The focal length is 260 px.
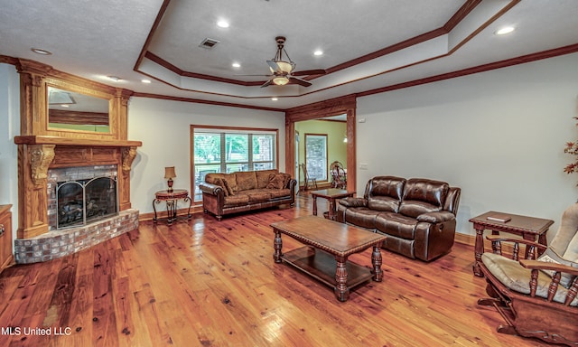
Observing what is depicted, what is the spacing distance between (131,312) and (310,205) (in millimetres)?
5023

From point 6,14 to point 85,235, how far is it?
2901mm

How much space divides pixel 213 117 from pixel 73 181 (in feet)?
10.2

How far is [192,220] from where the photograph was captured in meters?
5.47

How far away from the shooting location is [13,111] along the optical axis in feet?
11.4

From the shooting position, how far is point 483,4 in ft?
8.06

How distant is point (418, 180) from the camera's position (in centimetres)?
414

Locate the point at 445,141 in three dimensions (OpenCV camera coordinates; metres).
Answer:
(2.58, -0.53, 4.34)

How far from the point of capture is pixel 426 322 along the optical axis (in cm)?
221

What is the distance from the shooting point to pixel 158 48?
3686mm

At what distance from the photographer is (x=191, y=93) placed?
5398 millimetres

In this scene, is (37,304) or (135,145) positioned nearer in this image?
(37,304)

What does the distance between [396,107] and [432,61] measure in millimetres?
1393

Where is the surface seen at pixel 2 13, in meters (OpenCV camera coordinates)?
(-2.49, -1.39, 2.29)

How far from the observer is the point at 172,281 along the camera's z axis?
2926mm

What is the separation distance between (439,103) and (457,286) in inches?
115

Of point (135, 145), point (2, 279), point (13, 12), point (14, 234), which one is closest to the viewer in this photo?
point (13, 12)

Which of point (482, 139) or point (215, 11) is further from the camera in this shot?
point (482, 139)

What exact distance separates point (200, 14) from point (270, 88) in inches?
116

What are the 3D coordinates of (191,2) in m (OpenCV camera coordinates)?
(-0.94, -1.65, 2.55)

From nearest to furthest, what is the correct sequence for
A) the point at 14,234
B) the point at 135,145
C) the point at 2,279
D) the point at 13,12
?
the point at 13,12 → the point at 2,279 → the point at 14,234 → the point at 135,145

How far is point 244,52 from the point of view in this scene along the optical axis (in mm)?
3867

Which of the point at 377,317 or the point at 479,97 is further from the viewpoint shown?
the point at 479,97
